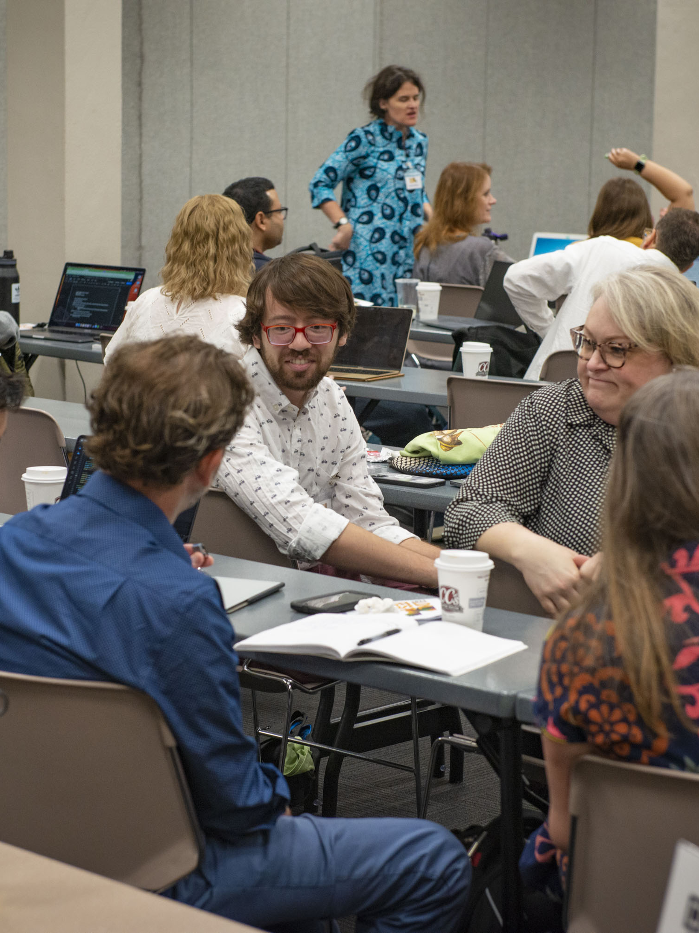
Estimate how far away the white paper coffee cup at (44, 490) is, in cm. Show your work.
Edges: (21, 478), (66, 478)
True size ≈ 9.0 cm
Size in pixels = 66 - 21 = 45 px
Focal length ≈ 1430 px
Depth = focal length · true size / size in pixels = 1430 · 9.0 / 45 = 286.0 cm
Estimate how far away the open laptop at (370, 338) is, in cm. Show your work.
Edges: (327, 373), (413, 311)
True size ≈ 39.4 cm
Size in pixels = √((413 - 327)² + (373 - 311)²) = 106 px
Depth = focal length · true size / size in pixels = 1430 · 39.4 / 106 = 531.5 cm
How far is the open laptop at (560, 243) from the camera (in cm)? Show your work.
Edges: (530, 248), (586, 235)
True size ≈ 29.3 cm
Size in pixels = √((586 - 530)² + (248 - 235)²) = 57 px
Depth = focal length · true size / size in pixels = 1430 · 29.3 / 57 = 735.1 cm
